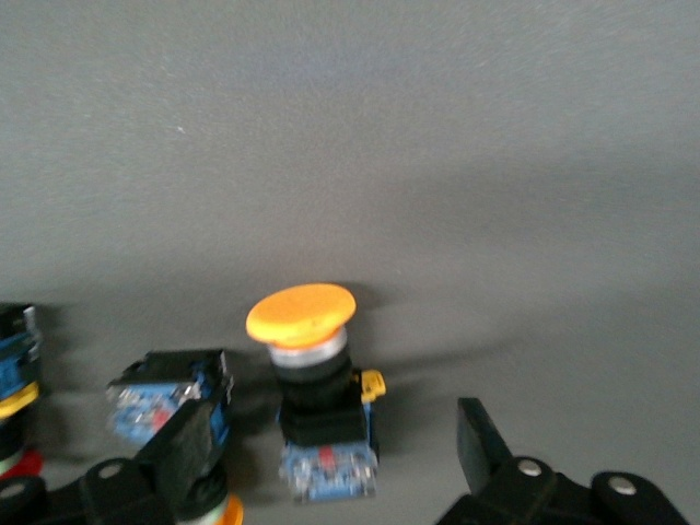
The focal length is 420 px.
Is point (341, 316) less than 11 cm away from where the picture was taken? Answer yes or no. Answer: No.
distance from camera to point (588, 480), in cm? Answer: About 19.2 cm.
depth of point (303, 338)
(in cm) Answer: About 14.6 cm.
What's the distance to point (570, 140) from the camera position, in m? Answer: About 0.154 m.
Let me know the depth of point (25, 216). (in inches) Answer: About 6.5 in.
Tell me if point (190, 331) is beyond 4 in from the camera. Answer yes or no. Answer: Yes.
